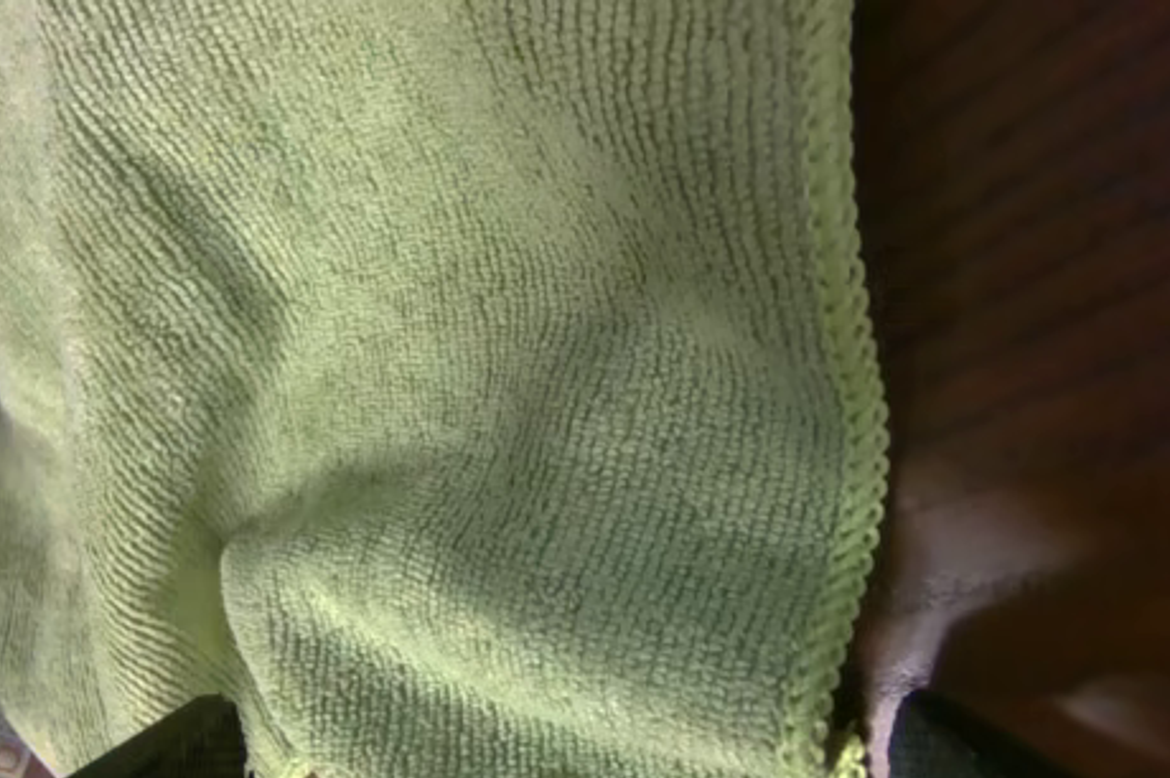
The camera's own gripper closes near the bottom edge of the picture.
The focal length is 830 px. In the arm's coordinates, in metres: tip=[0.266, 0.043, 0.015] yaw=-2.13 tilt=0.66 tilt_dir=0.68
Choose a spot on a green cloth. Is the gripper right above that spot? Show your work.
Green cloth: pixel (370, 280)
Going straight down, the gripper lands at: (592, 728)
Gap right in the picture ≈ -0.056 m
Gap up in the picture ≈ 0.052 m
Picture right, in the arm's axes = (cos(yaw), sin(yaw)) = (cos(-2.13), sin(-2.13)) = (-0.531, -0.848)
Picture up, in the arm's axes = (-sin(yaw), cos(yaw)) = (0.848, -0.531)
Move = gap right × picture right + gap up × picture up = -0.056 × (-0.531, -0.848) + 0.052 × (0.848, -0.531) = (0.074, 0.020) m
Target = tip + move = (0.266, 0.043) + (0.074, 0.020) = (0.340, 0.063) m
Distance to move = √(0.074² + 0.020²) = 0.077 m
Lined up (within 0.02 m)? 0.077 ≥ 0.02, so no
